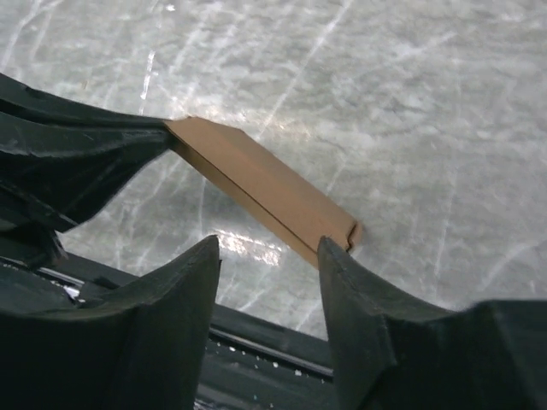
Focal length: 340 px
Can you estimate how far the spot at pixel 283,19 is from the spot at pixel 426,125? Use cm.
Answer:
15.0
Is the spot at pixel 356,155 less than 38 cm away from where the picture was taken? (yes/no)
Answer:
Yes.
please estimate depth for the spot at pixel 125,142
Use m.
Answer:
0.177
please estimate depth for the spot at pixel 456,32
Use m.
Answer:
0.255
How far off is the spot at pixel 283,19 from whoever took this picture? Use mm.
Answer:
285
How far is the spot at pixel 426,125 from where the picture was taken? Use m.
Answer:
0.261
